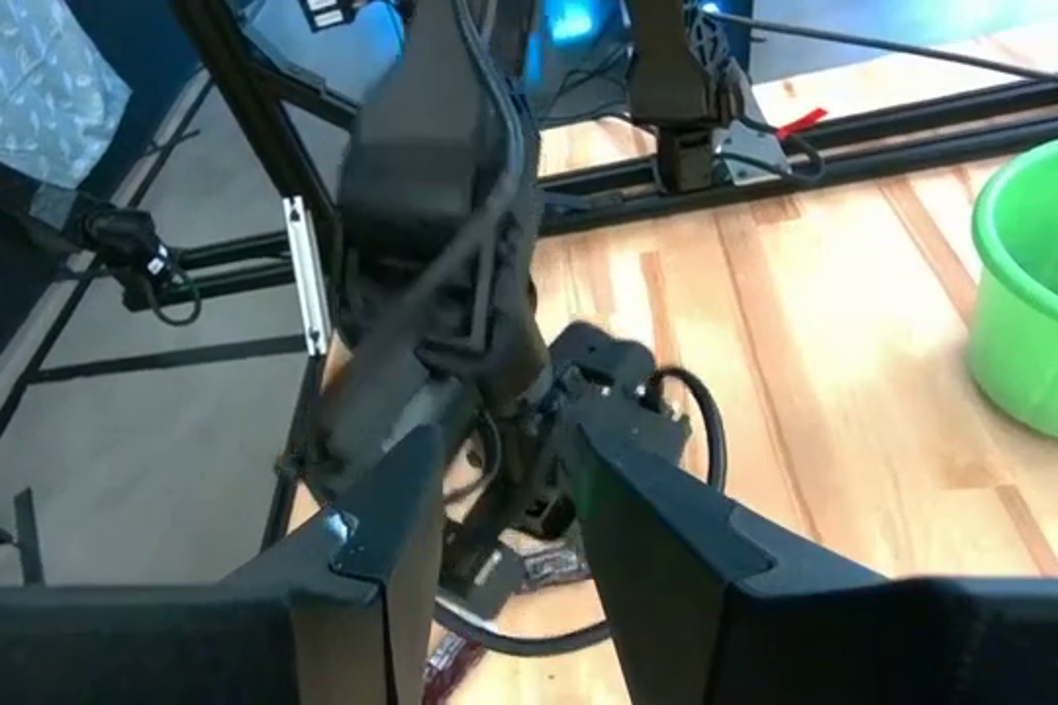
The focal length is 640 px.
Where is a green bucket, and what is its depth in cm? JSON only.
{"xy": [1029, 353], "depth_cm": 34.9}
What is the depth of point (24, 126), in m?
2.244
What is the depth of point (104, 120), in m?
2.593
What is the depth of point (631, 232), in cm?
60.8
